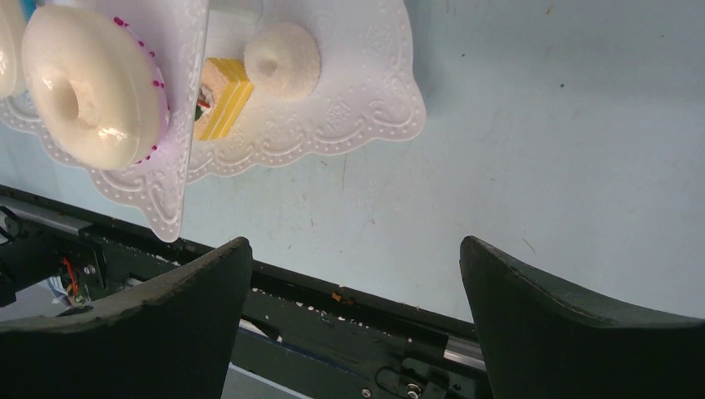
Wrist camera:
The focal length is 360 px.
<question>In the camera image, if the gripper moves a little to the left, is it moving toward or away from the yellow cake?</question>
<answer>Toward.</answer>
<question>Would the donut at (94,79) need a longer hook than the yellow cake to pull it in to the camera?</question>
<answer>No.</answer>
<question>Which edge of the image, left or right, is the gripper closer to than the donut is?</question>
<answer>Right.</answer>
